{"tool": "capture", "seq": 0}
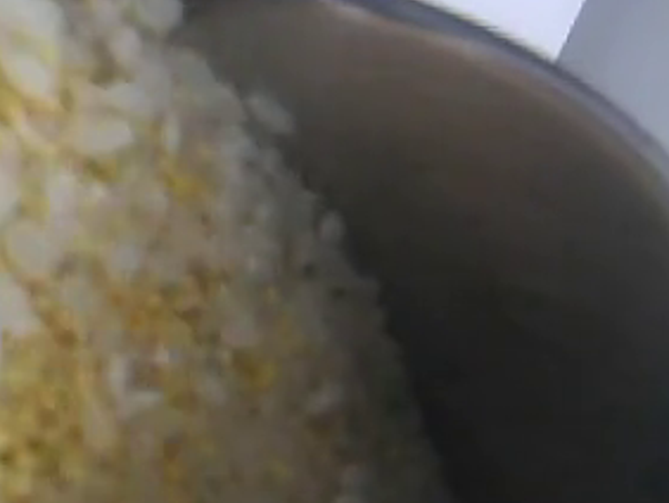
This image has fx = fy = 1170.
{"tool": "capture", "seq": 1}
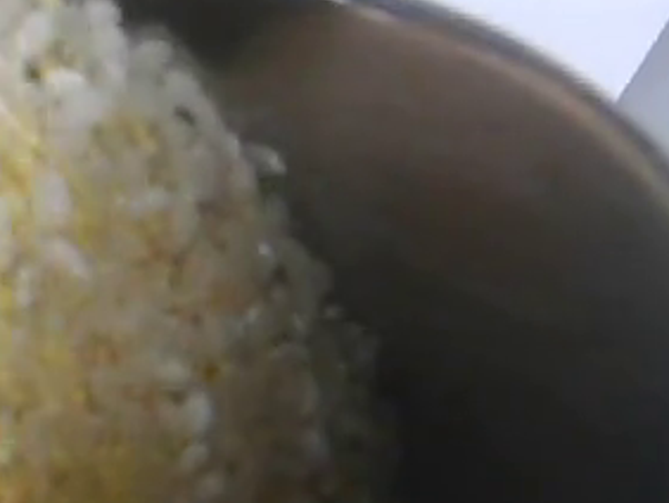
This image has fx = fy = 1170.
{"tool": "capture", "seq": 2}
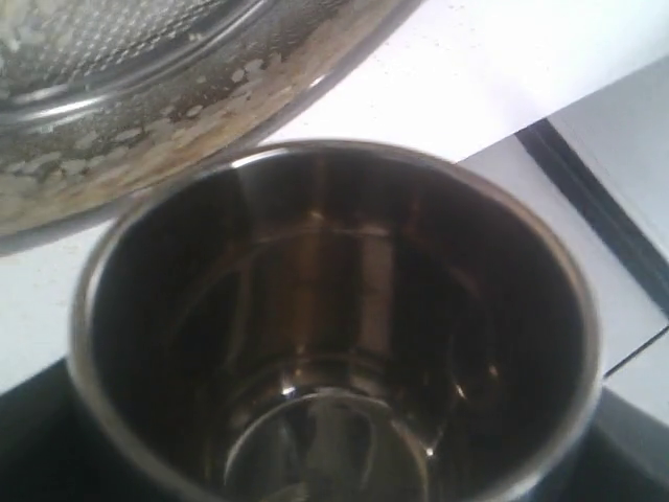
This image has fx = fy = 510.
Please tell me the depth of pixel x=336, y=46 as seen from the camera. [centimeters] Approx. 16.7 centimeters
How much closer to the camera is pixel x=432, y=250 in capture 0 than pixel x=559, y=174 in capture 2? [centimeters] 93.7 centimeters
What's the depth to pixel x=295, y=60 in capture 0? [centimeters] Approx. 10.7 centimeters
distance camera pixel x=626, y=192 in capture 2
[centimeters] Approx. 95.7 centimeters
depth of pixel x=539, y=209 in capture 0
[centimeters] Approx. 10.4 centimeters
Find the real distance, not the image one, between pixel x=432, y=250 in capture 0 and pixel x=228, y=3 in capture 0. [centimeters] Approx. 3.0 centimeters
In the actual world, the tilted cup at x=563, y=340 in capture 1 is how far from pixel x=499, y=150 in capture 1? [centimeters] Approx. 1.7 centimeters
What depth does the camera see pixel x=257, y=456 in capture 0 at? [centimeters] Approx. 9.5 centimeters
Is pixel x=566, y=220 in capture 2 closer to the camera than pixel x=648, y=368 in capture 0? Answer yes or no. No
